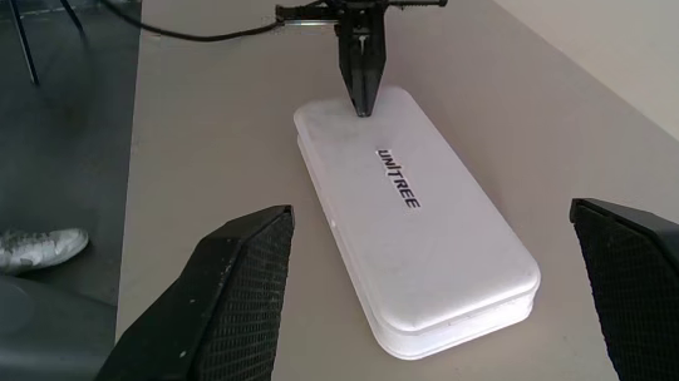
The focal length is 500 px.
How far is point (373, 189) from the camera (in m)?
0.292
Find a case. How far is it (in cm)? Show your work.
Location: (421, 226)
Opposite edges: (337, 243), (479, 186)
Size in pixels = √((479 - 337)² + (243 - 186)²) = 153 px
True size ≈ 9.0 cm
Distance from the camera = focal length × true size / size in pixels = 500 × 9.0 / 153 = 29.4 cm
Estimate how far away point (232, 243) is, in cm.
7.6
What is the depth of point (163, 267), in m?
0.276
